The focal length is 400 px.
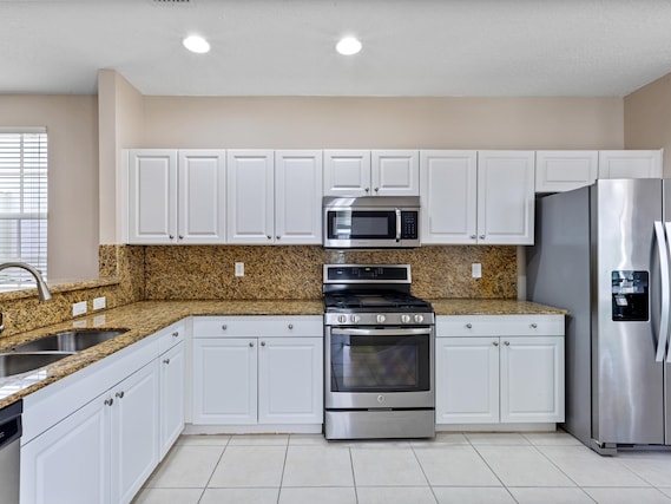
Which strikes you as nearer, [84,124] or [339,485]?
[339,485]

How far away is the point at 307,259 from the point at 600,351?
218cm

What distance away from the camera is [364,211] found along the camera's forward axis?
304 cm

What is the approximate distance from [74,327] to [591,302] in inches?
124

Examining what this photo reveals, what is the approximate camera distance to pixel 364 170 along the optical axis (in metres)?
3.11

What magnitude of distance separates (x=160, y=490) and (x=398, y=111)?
10.6 ft

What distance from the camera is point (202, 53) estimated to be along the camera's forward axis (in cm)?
267

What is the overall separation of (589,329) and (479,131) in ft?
5.95

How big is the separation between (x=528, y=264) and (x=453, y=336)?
1.10 m

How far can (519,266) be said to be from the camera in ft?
11.5

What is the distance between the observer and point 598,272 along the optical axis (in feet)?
8.54

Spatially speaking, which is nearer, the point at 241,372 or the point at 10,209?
the point at 241,372

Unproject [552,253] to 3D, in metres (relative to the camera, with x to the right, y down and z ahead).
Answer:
(1.64, 0.01, 3.07)

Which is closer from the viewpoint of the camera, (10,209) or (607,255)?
(607,255)

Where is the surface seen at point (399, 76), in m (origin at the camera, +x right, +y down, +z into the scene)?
(0.48, -1.34, 3.06)

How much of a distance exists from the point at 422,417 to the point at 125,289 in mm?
2419

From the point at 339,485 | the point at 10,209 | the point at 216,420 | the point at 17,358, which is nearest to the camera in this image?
the point at 17,358

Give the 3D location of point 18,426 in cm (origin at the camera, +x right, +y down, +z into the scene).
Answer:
(-96, 53, 117)

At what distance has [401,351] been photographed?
279 centimetres

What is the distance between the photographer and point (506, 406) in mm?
2890

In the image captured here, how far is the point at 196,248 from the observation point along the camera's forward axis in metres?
3.37

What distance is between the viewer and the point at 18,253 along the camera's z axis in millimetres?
3288

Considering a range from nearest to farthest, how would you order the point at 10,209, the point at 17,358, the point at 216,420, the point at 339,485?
1. the point at 17,358
2. the point at 339,485
3. the point at 216,420
4. the point at 10,209
